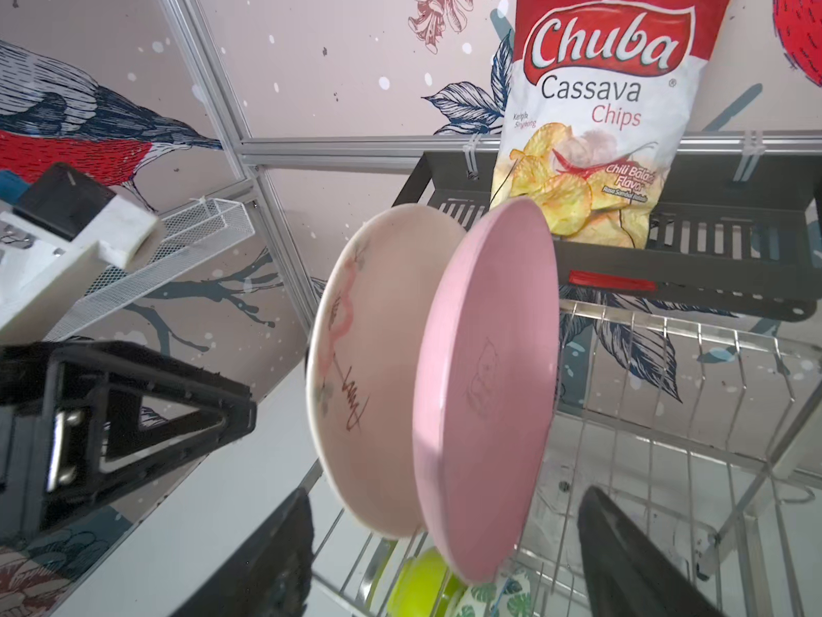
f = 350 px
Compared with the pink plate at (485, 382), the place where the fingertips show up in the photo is lower.
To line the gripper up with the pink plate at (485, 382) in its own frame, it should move 2.6 centimeters to the right and 5.3 centimeters down.
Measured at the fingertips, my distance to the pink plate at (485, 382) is 13.0 centimeters.
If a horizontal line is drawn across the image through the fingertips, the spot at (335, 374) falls above it.
